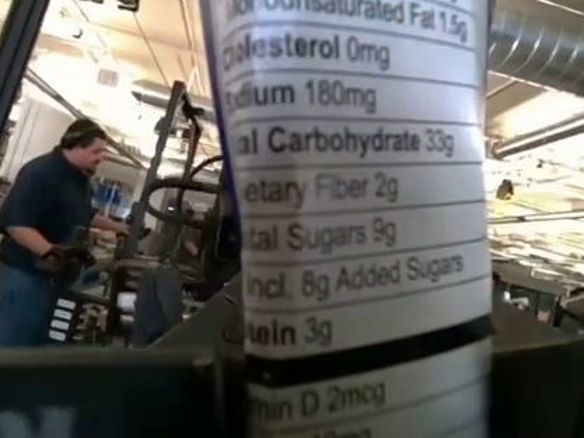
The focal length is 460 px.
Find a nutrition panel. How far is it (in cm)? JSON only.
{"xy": [350, 157], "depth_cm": 5.8}
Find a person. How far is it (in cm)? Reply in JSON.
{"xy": [41, 251], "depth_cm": 203.4}
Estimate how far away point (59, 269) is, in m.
2.006
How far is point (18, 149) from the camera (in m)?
4.475
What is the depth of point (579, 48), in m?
2.394
